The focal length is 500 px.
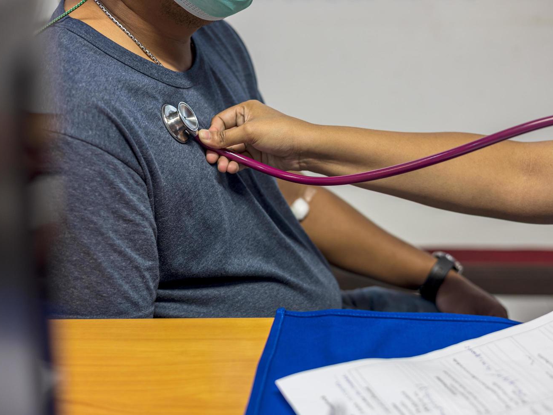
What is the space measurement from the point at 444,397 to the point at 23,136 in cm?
43

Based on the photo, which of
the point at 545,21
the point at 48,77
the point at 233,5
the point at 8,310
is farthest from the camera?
the point at 545,21

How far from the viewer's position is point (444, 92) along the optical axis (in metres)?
1.76

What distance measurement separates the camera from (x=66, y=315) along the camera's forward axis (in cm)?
66

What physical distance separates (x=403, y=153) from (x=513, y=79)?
1.18 metres

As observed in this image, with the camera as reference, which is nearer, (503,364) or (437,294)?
(503,364)

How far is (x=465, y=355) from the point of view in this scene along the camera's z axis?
542 mm

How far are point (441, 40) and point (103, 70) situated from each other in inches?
54.3

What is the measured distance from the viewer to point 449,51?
1741 mm

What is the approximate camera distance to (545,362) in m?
0.52

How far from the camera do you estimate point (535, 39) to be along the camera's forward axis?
5.63 ft

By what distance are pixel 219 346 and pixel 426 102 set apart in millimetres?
1443

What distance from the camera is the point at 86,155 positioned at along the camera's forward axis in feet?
2.04

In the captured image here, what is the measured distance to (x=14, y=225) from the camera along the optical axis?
0.26 metres

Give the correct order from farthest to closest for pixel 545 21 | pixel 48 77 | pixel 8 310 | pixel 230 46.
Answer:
pixel 545 21, pixel 230 46, pixel 48 77, pixel 8 310

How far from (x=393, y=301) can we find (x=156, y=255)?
0.59m

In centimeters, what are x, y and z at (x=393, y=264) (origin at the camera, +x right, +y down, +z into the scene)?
(27, 13, 114)

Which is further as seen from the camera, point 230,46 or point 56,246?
point 230,46

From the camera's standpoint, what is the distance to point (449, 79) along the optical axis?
176cm

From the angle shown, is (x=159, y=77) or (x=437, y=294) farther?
(x=437, y=294)

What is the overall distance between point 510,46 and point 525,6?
0.46 ft

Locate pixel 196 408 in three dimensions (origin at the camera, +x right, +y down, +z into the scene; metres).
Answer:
(-0.08, 0.20, 0.49)

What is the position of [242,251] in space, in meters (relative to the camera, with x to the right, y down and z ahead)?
(-0.06, 0.08, 0.85)
